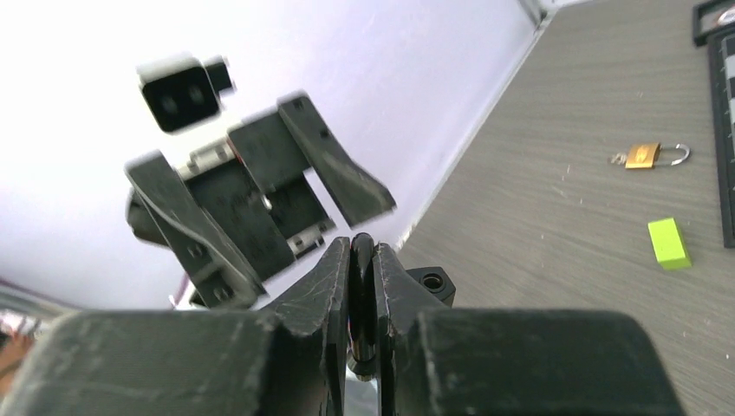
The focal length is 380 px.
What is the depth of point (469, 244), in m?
0.645
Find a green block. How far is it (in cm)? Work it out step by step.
Position in the image: (669, 249)
Edge pixels: (660, 220), (677, 269)
Size in pixels = sqrt((677 - 660)^2 + (269 - 220)^2) = 52 px
Physical size: about 5.5 cm
Depth = focal length * physical size / size in pixels = 380 * 5.5 / 52 = 40.2 cm
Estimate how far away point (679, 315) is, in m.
0.384
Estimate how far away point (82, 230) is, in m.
0.584
